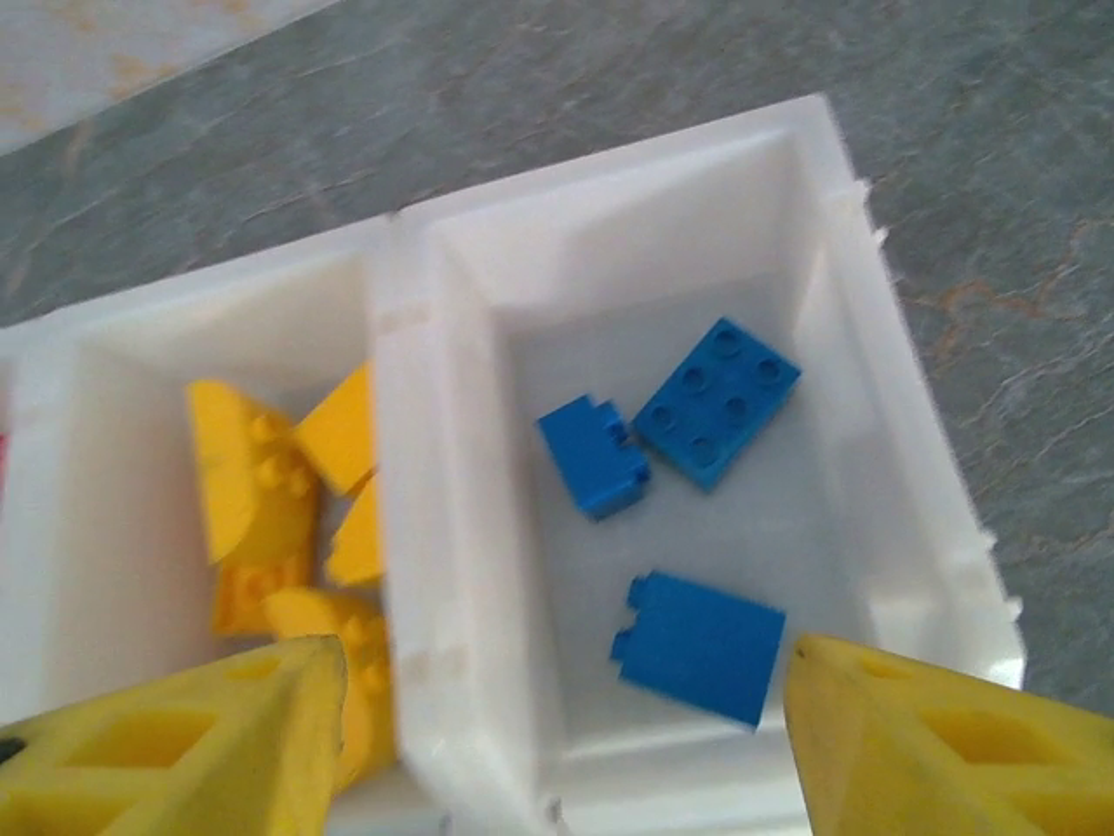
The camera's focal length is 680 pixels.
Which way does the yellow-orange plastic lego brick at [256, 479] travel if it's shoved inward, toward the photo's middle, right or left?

Right

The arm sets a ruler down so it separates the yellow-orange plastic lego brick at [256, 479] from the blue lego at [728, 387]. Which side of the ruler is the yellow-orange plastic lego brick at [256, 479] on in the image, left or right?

Left

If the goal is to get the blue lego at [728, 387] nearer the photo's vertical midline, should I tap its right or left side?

Right

